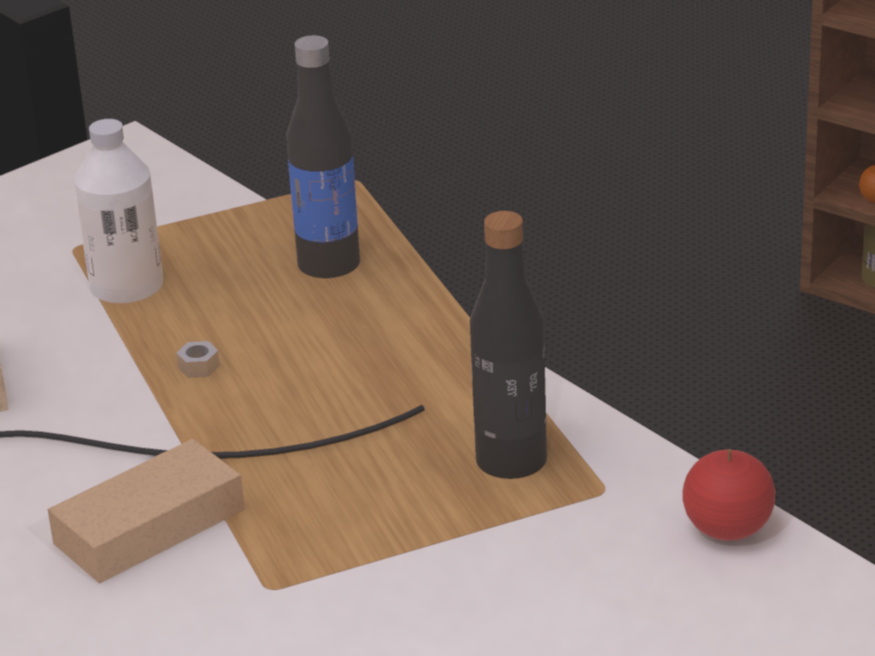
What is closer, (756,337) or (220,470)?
(220,470)

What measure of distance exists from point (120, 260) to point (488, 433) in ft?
1.448

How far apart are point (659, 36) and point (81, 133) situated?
1.601 m

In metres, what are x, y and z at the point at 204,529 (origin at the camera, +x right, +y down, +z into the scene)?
(-0.189, 0.163, 1.998)

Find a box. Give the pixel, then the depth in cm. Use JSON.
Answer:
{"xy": [146, 510], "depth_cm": 196.4}

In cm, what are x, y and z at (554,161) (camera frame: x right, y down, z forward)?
(20.7, -29.2, 433.0)

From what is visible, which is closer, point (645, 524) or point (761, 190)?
point (645, 524)

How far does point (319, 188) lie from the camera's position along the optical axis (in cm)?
226.2

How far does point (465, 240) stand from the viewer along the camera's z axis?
13.517 feet

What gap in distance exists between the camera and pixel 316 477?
2.053 meters

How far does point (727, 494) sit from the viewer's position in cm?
191.8

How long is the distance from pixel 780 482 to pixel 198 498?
5.545 ft

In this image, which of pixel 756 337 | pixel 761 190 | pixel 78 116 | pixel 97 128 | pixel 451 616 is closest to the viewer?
pixel 451 616

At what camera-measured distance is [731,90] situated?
4526 millimetres

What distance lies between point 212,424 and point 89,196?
263 mm

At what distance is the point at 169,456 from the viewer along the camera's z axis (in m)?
2.024

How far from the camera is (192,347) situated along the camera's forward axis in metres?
2.198

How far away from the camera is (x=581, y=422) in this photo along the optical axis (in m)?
2.104
